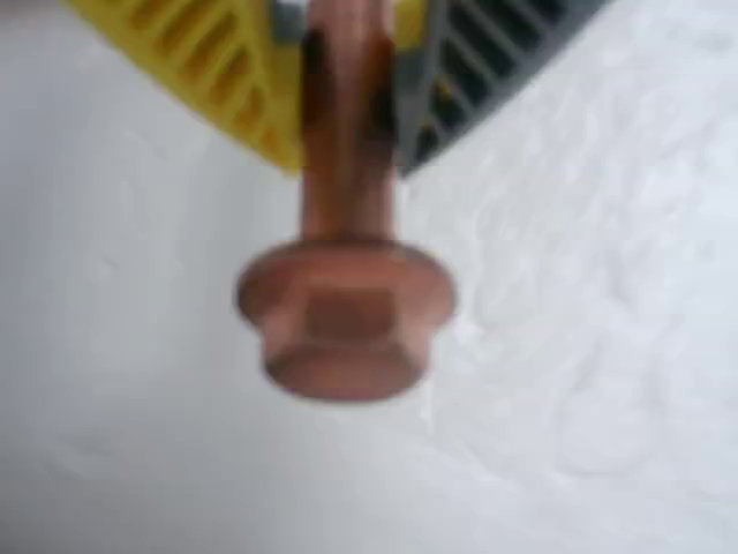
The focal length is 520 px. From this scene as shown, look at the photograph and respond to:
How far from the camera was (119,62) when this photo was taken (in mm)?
142

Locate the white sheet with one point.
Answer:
(600,347)

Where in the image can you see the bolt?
(345, 306)
